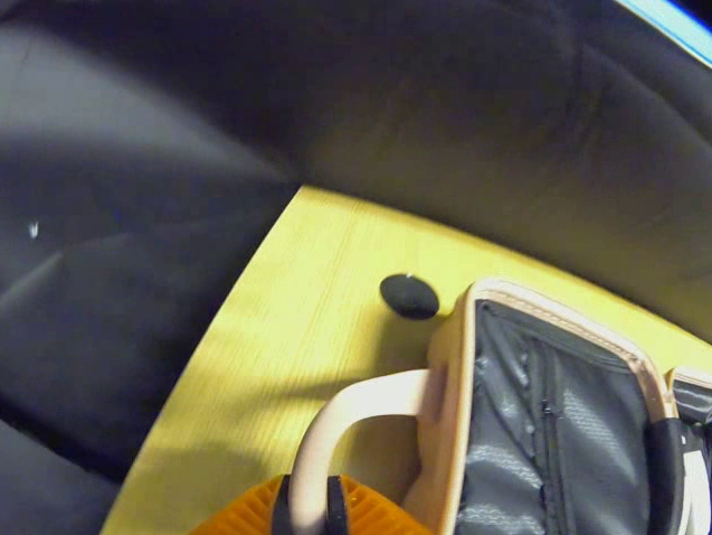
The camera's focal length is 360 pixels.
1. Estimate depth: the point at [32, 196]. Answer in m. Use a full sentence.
The camera is separated from the point at [32, 196] by 0.236 m.
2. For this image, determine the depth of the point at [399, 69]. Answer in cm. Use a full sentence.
Looking through the camera, the point at [399, 69] is about 21.5 cm away.
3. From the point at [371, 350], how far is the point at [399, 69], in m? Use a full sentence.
Measured in 3D, the distance from the point at [371, 350] to the point at [399, 69] is 0.233 m.
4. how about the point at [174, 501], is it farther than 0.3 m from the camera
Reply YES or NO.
NO
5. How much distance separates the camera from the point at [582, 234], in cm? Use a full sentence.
The distance from the camera to the point at [582, 234] is 32.0 cm.
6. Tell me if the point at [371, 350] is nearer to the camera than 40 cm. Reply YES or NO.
YES
